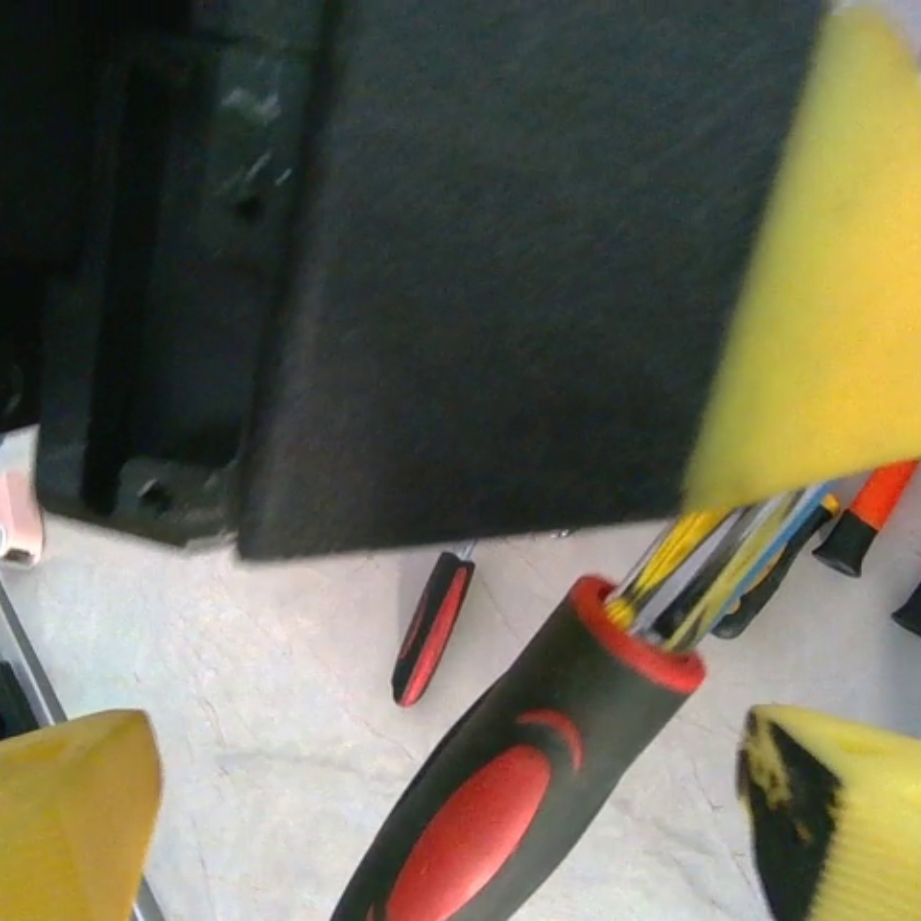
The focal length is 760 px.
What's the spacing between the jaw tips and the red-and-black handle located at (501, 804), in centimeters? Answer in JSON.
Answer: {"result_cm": 1.2}
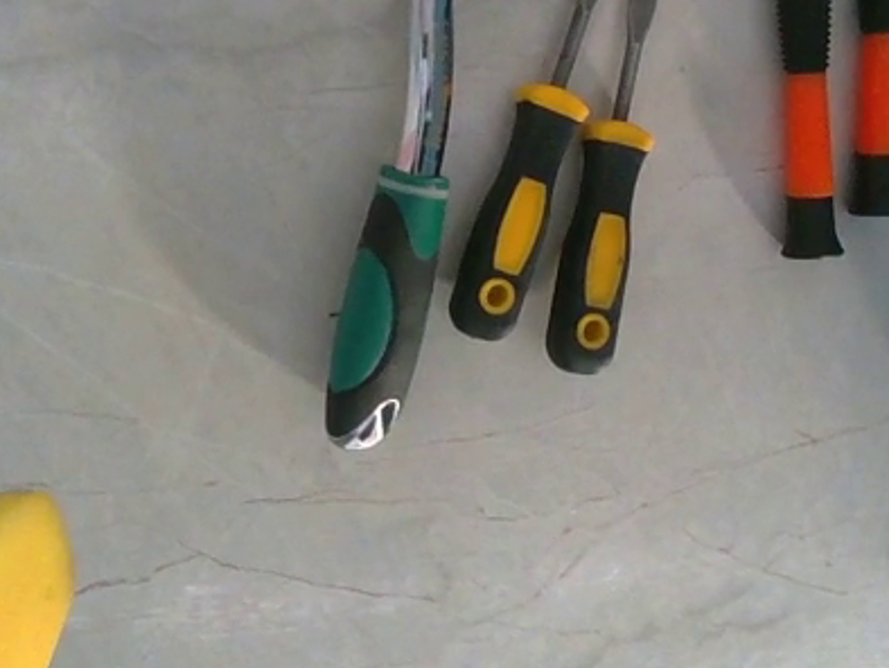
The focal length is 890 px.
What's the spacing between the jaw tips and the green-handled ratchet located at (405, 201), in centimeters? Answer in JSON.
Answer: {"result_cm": 10.8}
